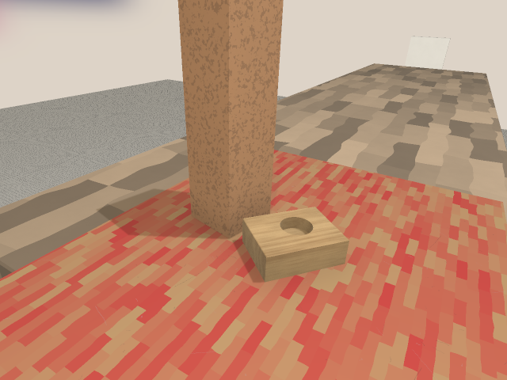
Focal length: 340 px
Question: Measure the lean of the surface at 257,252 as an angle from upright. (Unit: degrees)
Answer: About 1 deg.

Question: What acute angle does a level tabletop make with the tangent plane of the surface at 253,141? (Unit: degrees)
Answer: About 90 deg.

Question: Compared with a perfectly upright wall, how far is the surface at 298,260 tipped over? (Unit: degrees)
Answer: About 0 deg.

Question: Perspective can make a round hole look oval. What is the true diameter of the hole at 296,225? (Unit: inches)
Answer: About 1.2 inches.

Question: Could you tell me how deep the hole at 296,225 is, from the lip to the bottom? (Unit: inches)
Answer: About 0.5 inches.

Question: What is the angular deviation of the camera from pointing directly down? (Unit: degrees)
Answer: About 63 deg.

